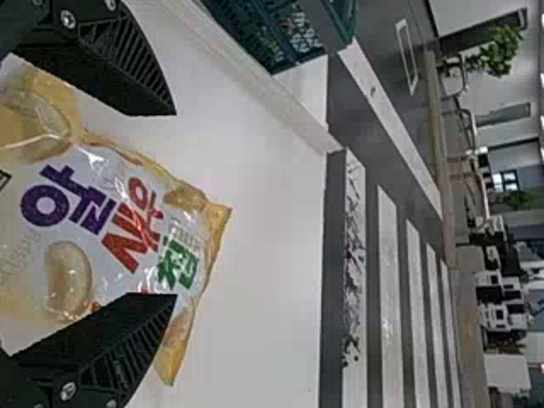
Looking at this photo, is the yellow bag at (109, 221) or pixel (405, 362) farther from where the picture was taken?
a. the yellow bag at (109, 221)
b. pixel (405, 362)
b

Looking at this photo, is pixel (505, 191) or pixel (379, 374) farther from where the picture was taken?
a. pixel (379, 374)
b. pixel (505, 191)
b

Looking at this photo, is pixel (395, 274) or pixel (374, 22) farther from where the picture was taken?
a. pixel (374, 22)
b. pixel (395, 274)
a

